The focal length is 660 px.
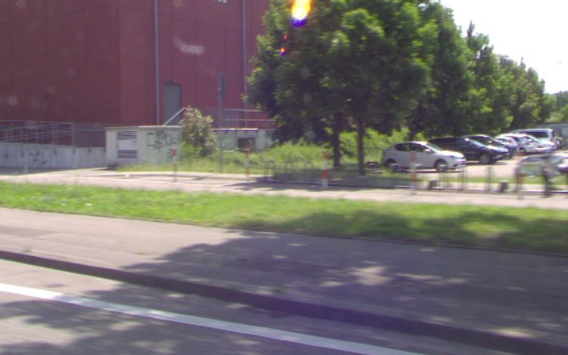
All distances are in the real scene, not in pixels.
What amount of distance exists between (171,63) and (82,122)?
5.74 meters

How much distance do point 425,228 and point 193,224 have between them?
408 centimetres

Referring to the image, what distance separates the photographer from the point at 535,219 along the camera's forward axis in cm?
975

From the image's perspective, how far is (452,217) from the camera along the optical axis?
33.5ft

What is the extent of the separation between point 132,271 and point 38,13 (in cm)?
3162

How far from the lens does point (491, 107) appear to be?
49039 mm

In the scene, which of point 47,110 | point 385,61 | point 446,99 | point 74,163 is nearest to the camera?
point 385,61

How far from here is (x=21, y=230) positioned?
11.3 meters

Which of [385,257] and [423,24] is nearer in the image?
[385,257]

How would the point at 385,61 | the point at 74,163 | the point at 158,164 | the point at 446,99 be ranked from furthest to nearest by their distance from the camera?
the point at 446,99 > the point at 74,163 > the point at 158,164 > the point at 385,61

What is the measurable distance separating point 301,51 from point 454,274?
17.7 m

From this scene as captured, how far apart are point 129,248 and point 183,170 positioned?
52.4ft

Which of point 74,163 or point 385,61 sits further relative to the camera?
point 74,163

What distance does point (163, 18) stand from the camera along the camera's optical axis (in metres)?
35.5

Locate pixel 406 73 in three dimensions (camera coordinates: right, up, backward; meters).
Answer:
(3.85, 3.17, -21.15)

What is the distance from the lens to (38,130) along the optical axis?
3134 centimetres

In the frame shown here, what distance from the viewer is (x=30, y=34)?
3616cm

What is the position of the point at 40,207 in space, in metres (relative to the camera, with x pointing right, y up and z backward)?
(-5.27, -0.64, -14.16)

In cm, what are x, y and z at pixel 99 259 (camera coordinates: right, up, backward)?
(-247, -105, -877)

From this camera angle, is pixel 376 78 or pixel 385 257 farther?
pixel 376 78

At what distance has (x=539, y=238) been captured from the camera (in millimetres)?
8644

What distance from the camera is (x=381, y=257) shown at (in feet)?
27.4

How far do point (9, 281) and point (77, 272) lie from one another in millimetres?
922
